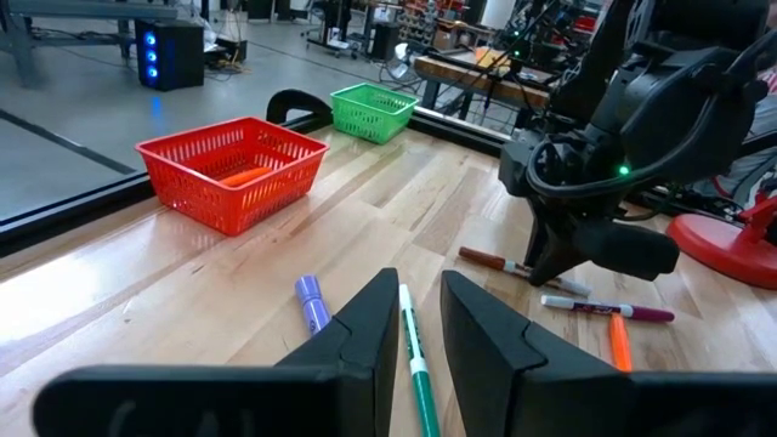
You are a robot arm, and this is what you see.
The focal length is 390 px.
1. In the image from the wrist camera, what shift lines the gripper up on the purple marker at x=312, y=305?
left by 6.7 cm; down by 9.6 cm
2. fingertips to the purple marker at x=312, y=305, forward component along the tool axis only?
14.7 cm
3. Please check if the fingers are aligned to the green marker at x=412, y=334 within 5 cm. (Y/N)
N
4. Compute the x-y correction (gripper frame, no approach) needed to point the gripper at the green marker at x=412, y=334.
right by 0.4 cm; down by 11.8 cm
